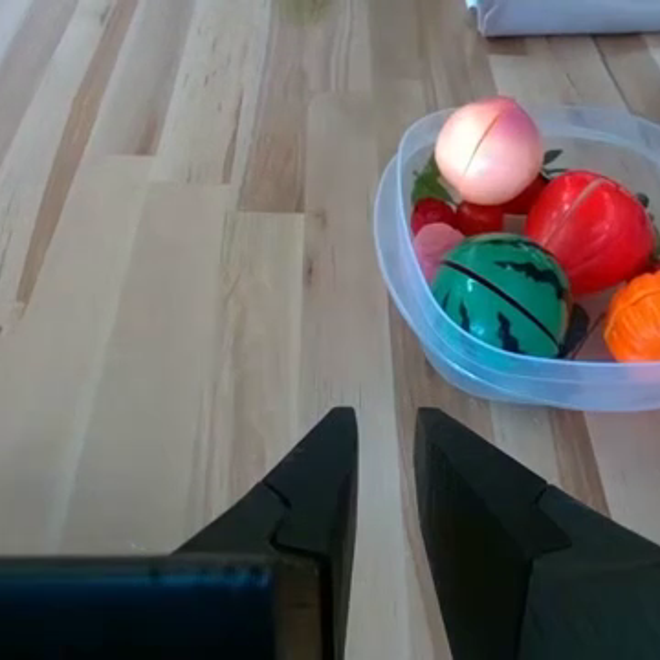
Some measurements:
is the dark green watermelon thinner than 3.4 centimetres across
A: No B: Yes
A
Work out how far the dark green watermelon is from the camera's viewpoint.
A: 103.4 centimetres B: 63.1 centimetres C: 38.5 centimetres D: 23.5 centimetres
D
